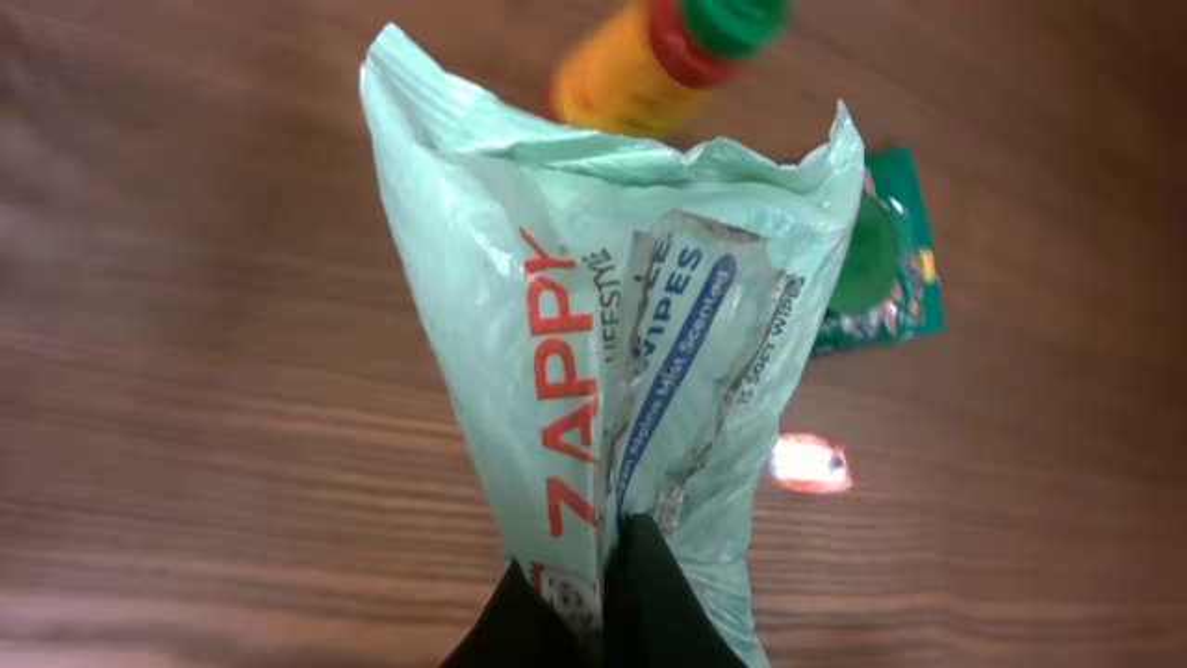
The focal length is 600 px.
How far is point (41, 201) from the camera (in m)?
0.25
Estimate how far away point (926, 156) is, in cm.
45.9
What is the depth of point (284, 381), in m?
0.28
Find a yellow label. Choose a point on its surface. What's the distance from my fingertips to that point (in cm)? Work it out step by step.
Where the fingertips would meet: pixel (590, 548), depth ≈ 9.5 cm
Yellow label: pixel (620, 99), depth ≈ 25.4 cm
Forward = object depth - fingertip depth = 25.4 - 9.5 = 15.9 cm
Right of the fingertips ≈ 1.1 cm
Down from the fingertips ≈ -13.3 cm
Distance = sqrt(forward^2 + right^2 + down^2) = sqrt(15.9^2 + 1.1^2 + (-13.3)^2) = 20.8 cm
